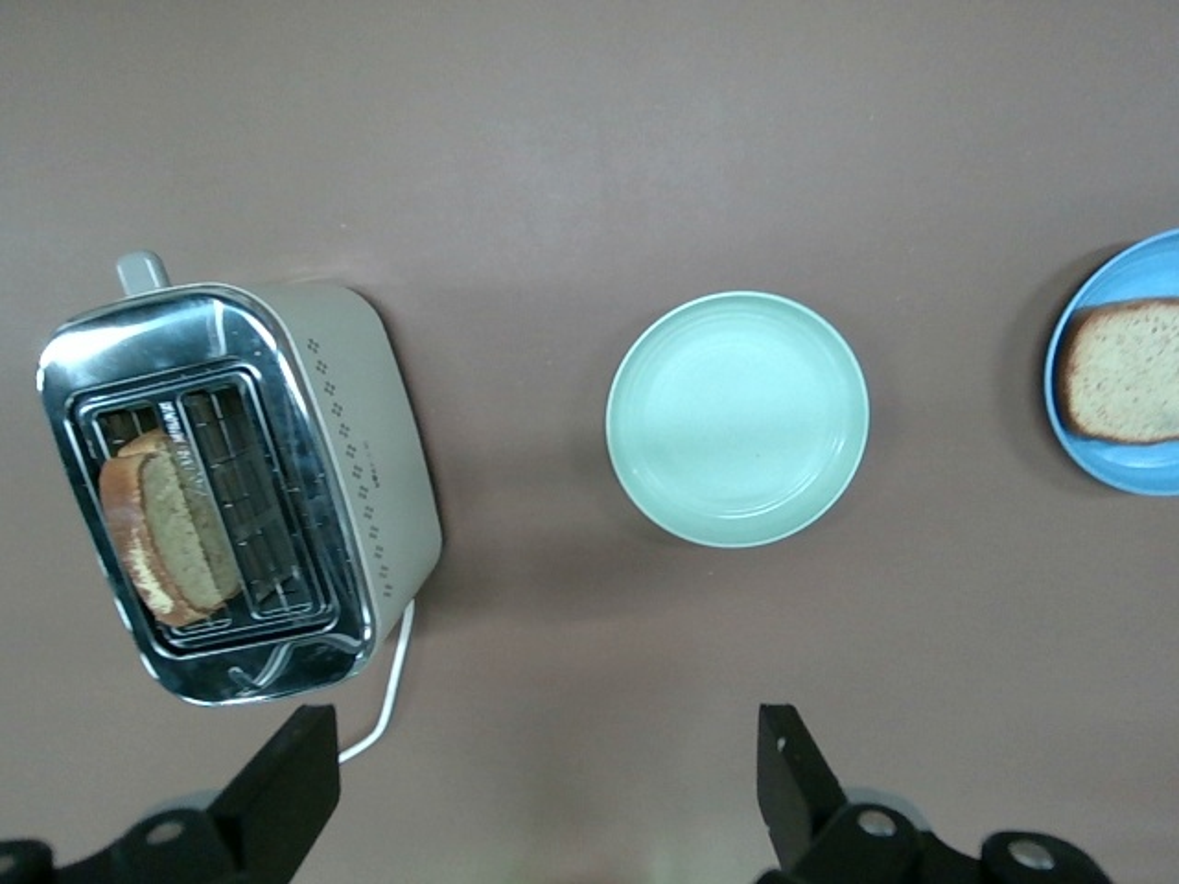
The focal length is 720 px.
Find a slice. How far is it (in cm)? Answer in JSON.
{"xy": [1119, 350], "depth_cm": 52.1}
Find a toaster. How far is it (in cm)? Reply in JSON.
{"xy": [271, 382], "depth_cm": 39.0}
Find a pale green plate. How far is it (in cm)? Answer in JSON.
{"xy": [739, 396], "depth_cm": 56.1}
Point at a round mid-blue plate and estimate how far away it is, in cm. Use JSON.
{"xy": [1144, 271], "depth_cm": 52.4}
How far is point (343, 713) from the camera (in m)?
0.645
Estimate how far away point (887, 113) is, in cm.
51.3
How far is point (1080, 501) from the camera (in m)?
0.572
